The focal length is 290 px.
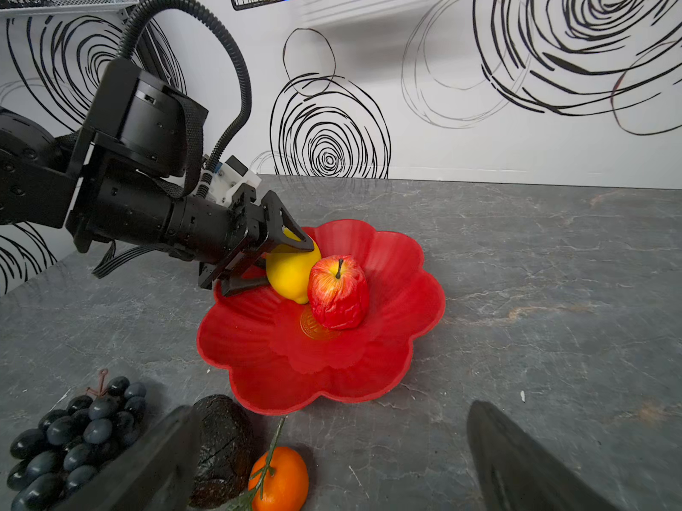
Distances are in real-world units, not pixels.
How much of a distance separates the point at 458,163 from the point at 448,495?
20.38 inches

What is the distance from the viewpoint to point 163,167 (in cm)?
22.0

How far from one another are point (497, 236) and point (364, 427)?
1.007 feet

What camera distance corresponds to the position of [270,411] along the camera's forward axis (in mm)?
213

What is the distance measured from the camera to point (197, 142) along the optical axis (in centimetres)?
22.4

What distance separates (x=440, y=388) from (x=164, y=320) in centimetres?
34.7

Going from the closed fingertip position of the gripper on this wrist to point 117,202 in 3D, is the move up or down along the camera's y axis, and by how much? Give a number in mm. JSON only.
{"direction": "up", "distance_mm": 88}

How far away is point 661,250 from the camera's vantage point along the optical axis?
351 mm

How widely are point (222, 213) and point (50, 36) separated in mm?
635

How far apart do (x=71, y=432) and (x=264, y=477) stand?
0.541 ft

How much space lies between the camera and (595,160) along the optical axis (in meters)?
0.48

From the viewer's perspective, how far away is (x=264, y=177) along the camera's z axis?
0.71 m

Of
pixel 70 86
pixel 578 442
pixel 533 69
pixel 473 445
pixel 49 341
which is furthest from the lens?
pixel 70 86

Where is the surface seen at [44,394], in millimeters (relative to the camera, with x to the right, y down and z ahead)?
(-335, 147, 313)

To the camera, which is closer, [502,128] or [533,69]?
[533,69]

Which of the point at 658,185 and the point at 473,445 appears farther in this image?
the point at 658,185

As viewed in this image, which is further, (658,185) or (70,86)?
(70,86)

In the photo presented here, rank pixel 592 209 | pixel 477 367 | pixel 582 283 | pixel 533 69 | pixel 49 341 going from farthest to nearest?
pixel 533 69
pixel 592 209
pixel 49 341
pixel 582 283
pixel 477 367

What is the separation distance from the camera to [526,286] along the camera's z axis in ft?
1.10

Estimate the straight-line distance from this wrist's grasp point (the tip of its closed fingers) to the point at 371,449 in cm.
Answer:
17.0

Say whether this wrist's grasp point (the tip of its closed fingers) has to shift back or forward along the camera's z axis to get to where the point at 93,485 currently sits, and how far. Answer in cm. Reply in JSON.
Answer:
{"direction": "back", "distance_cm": 3.4}

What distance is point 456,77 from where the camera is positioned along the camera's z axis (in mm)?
504

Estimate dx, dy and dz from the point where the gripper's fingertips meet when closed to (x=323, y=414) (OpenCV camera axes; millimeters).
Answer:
(-12, 84, 163)

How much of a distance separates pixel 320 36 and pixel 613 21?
0.45m

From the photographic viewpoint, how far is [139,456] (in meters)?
0.07

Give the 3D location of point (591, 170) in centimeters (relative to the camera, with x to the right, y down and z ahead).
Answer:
(42.1, -13.5, 49.1)

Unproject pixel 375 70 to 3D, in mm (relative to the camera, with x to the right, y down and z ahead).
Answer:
(66, -335, 550)
